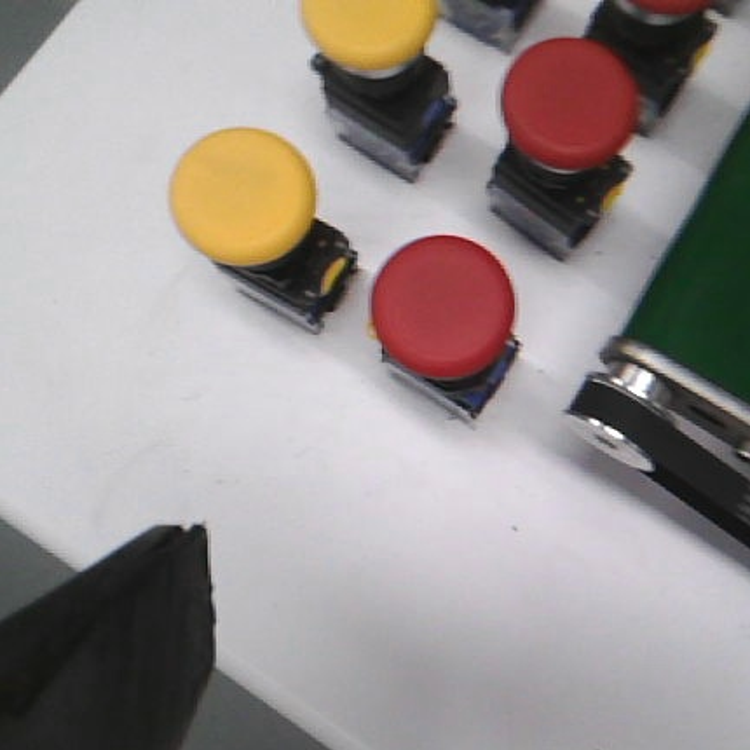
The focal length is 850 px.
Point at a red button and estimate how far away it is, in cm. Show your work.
Pixel: (443, 300)
Edges: (372, 307), (513, 307)
Span in the image = 513 - 372 = 141 px
True span ≈ 3.6 cm
Distance from the camera = focal length · true span / span in the image = 850 · 3.6 / 141 = 21.7 cm
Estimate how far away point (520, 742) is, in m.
0.268
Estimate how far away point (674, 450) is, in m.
0.222
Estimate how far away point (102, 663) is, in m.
0.077
